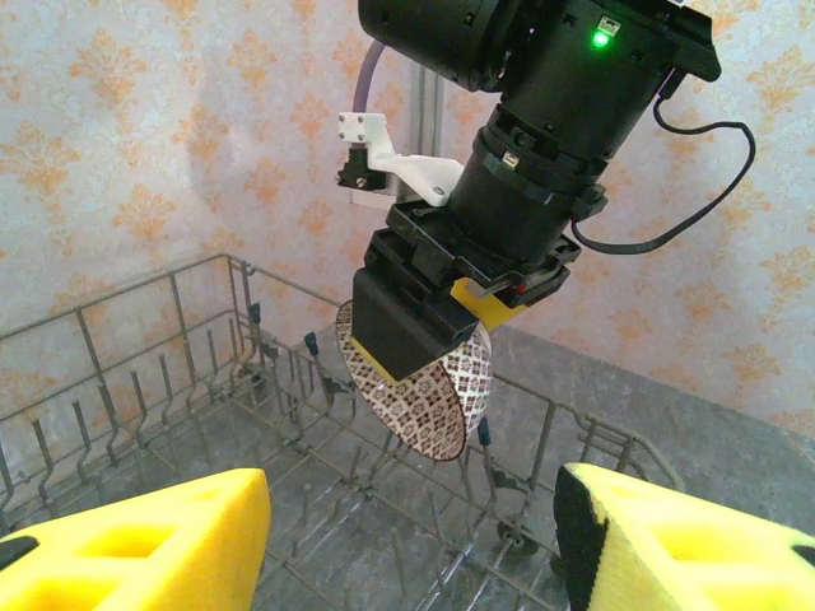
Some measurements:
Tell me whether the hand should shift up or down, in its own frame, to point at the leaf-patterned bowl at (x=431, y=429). Move down.
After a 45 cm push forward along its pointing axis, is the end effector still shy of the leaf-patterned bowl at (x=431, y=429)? no
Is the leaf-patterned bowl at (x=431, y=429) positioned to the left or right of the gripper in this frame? Should be right.
